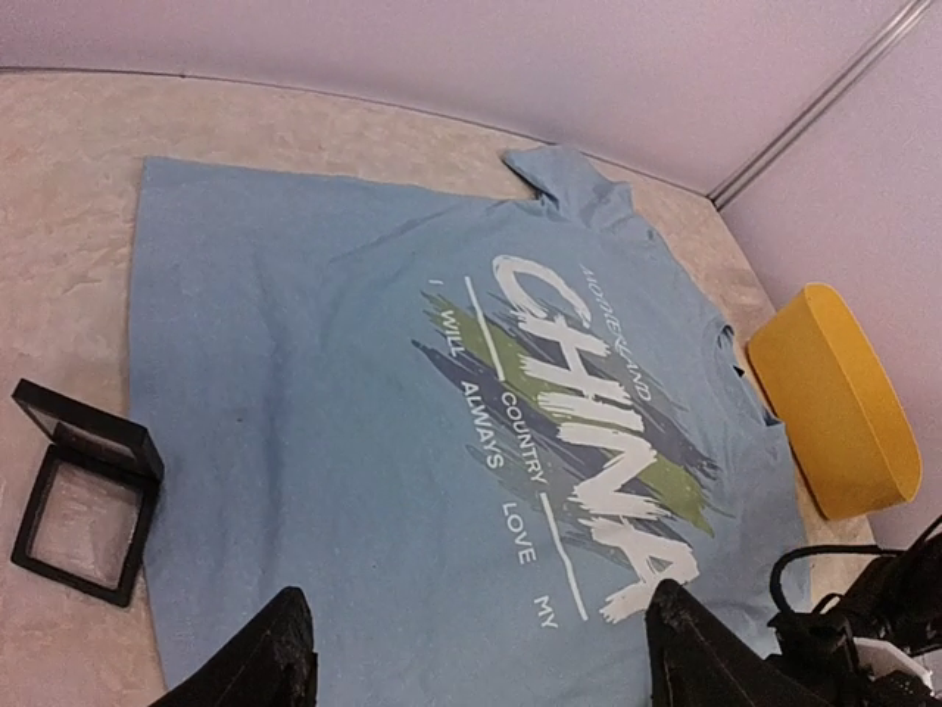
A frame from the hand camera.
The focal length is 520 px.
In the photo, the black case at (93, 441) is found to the left of the gripper.
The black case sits 19.1 cm from the camera.
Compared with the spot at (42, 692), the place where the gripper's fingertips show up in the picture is higher.
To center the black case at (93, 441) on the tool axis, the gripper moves 17.3 cm left and 3.2 cm down.
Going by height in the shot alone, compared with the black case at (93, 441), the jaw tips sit lower.
